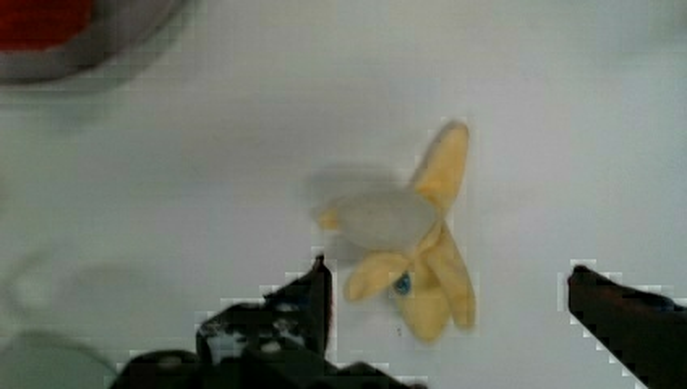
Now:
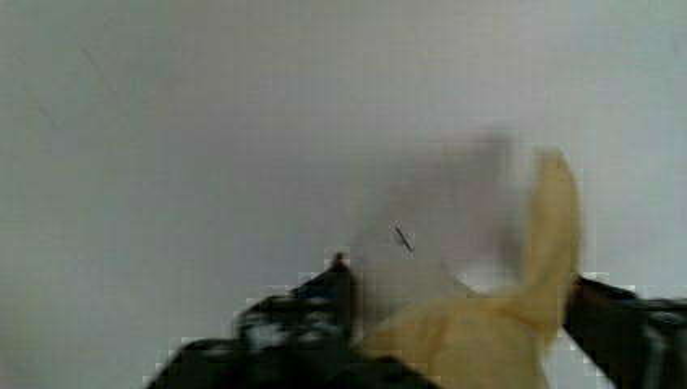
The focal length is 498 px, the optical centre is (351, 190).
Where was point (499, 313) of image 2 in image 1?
[431, 250]
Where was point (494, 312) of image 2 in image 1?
[428, 250]
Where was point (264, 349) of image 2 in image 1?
on the gripper
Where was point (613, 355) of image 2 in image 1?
on the gripper
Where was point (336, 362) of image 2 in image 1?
on the gripper
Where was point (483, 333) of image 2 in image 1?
[424, 261]
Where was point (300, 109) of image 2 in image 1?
[315, 165]
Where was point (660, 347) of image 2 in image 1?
on the gripper
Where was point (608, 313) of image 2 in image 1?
on the gripper
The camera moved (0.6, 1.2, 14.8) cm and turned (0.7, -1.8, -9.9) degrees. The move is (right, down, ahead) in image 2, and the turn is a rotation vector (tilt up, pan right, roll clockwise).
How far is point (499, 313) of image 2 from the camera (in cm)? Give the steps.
Match in image 1: (431, 250)
Lens distortion: small
Corrected for the turn = (431, 250) rotated by (-0.7, 1.8, 9.9) degrees = (435, 271)
Disparity in x = 435 − 499 = -64 px
Pixels from centre = 435 − 351 = 84 px
Depth = (focal length × move right − pixels from centre × move ahead) ÷ disparity = (498 × 0.6 − 84 × 14.8) ÷ (-64) = (298.8 − 1243.2) ÷ (-64) = -944.4 ÷ (-64) = 14.8 cm
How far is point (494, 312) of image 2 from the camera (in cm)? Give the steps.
Match in image 1: (428, 250)
Lens distortion: small
Corrected for the turn = (428, 250) rotated by (-0.7, 1.8, 9.9) degrees = (432, 270)
Disparity in x = 432 − 494 = -62 px
Pixels from centre = 432 − 351 = 81 px
Depth = (focal length × move right − pixels from centre × move ahead) ÷ disparity = (498 × 0.6 − 81 × 14.8) ÷ (-62) = (298.8 − 1198.8) ÷ (-62) = -900 ÷ (-62) = 14.5 cm
